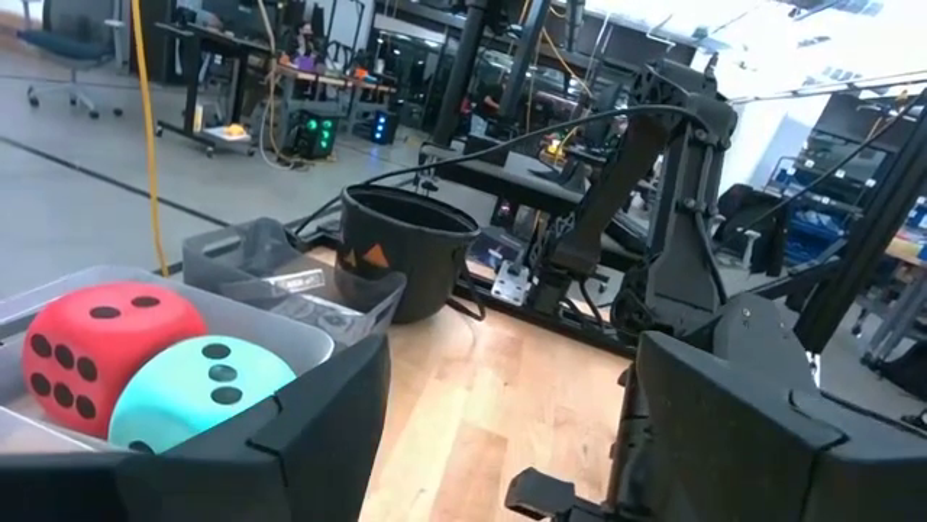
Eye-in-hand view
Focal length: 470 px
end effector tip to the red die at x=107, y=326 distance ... 0.302 m.
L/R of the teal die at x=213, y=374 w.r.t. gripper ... Left.
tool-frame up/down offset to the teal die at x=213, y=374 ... 0.104 m down.
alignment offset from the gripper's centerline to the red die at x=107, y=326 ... 0.239 m left, then 0.081 m down.
